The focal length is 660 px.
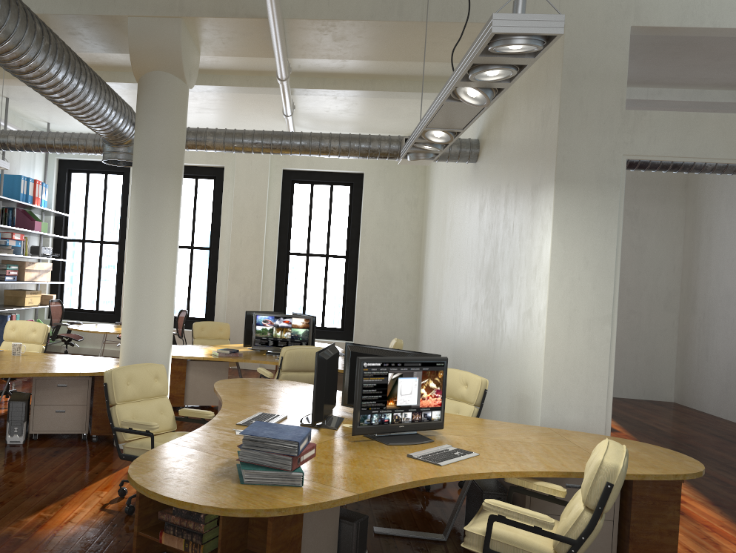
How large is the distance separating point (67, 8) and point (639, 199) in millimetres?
10888

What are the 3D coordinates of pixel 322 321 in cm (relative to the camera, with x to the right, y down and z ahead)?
(-91, 89, 1318)

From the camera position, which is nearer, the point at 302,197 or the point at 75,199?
the point at 75,199

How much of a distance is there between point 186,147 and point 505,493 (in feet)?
20.0

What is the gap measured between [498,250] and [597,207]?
1.68 meters

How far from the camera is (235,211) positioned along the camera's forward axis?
12.5 m

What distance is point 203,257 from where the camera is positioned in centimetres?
1927

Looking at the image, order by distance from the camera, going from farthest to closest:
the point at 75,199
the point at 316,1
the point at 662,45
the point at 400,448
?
the point at 75,199
the point at 662,45
the point at 316,1
the point at 400,448

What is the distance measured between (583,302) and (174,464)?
406 centimetres

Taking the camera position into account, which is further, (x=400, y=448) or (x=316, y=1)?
(x=316, y=1)

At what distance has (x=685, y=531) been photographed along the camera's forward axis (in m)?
5.73

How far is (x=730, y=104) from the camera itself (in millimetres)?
9196

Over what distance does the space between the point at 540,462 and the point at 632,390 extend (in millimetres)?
9790

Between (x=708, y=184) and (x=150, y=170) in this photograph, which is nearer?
(x=150, y=170)

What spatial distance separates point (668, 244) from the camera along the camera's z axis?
44.0ft

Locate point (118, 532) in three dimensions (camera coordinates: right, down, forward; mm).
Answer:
(-1645, 1710, 4151)

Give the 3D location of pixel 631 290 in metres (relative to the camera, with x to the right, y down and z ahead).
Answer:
(4.76, 0.25, 13.36)

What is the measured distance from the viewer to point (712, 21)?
6.27m

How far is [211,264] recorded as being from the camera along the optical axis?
12876mm

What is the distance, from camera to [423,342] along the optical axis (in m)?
12.1

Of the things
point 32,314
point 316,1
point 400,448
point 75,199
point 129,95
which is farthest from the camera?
point 75,199

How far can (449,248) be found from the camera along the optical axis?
10383 millimetres

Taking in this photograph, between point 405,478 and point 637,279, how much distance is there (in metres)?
10.9
